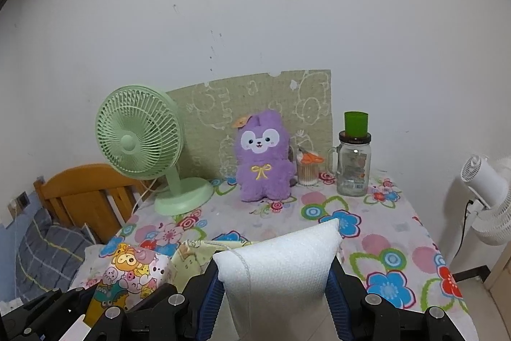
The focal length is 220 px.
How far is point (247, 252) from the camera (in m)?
0.100
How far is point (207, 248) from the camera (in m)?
0.265
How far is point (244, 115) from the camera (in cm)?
55.4
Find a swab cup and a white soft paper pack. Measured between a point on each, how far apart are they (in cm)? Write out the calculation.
Swab cup: at (307, 169), depth ≈ 53.0 cm
White soft paper pack: at (280, 260), depth ≈ 9.9 cm
Offset in the image plane ≈ 12.6 cm
Depth offset = 53.0 - 9.9 = 43.1 cm
Distance = √(offset in the image plane² + depth offset²) = √(12.6² + 43.1²) = 44.9 cm
